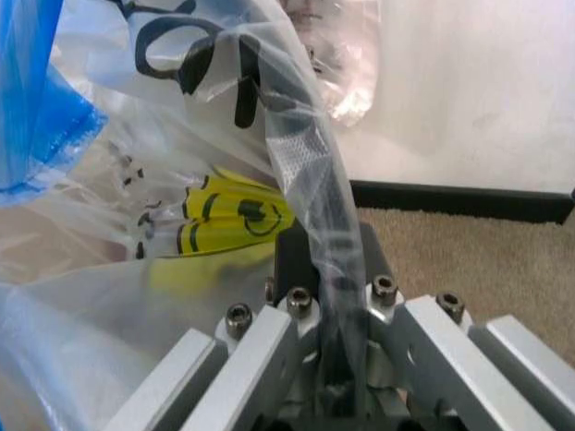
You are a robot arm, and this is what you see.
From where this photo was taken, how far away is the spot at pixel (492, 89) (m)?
0.419 meters
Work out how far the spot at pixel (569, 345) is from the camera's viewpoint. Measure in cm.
43.0 centimeters
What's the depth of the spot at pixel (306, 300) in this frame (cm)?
9.1 centimeters
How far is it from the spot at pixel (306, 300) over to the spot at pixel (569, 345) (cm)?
53.8 centimeters
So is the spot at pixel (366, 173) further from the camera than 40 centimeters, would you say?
yes
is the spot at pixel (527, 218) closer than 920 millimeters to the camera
yes
